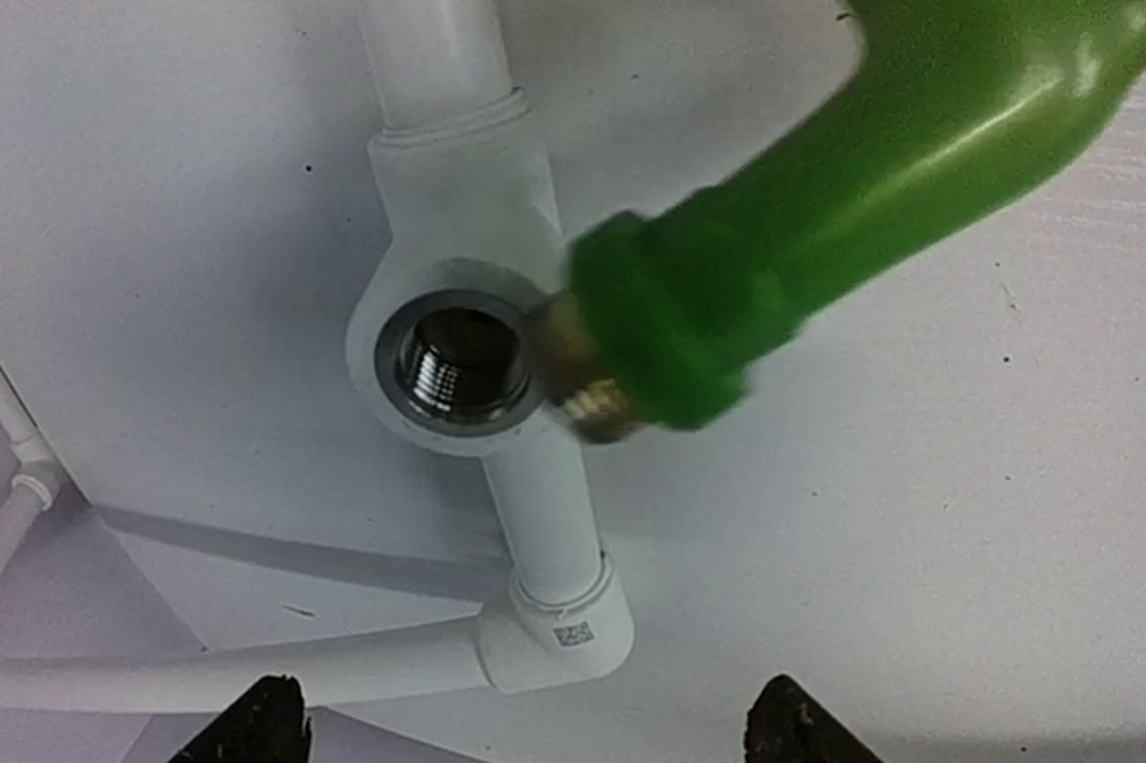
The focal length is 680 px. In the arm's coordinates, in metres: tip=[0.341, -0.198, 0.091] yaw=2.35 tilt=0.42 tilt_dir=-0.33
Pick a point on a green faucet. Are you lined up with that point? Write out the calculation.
Green faucet: at (867, 163)
Spot straight below the gripper: (675, 373)
Offset right in the picture ≈ 0.026 m
Offset up in the picture ≈ 0.078 m
Picture right, in the arm's axes = (cos(yaw), sin(yaw)) = (cos(2.35), sin(2.35)) = (-0.703, 0.711)
Picture up, in the arm's axes = (-sin(yaw), cos(yaw)) = (-0.711, -0.703)
Move = offset right · picture right + offset up · picture up = 0.026 · (-0.703, 0.711) + 0.078 · (-0.711, -0.703) = (-0.074, -0.036) m
Target = tip + move = (0.341, -0.198) + (-0.074, -0.036) = (0.267, -0.234) m
Distance to move = √((-0.074)² + (-0.036)²) = 0.082 m
Lined up (within 0.02 m)? 0.082 ≥ 0.02, so no
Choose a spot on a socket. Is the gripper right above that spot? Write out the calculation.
Socket: at (449, 365)
Spot straight below the gripper: (675, 373)
Offset right in the picture ≈ -0.029 m
Offset up in the picture ≈ 0.033 m
Picture right, in the arm's axes = (cos(yaw), sin(yaw)) = (cos(2.35), sin(2.35)) = (-0.703, 0.711)
Picture up, in the arm's axes = (-sin(yaw), cos(yaw)) = (-0.711, -0.703)
Move = offset right · picture right + offset up · picture up = -0.029 · (-0.703, 0.711) + 0.033 · (-0.711, -0.703) = (-0.003, -0.044) m
Target = tip + move = (0.341, -0.198) + (-0.003, -0.044) = (0.338, -0.242) m
Distance to move = √((-0.003)² + (-0.044)²) = 0.044 m
Lined up (within 0.02 m)? 0.044 ≥ 0.02, so no
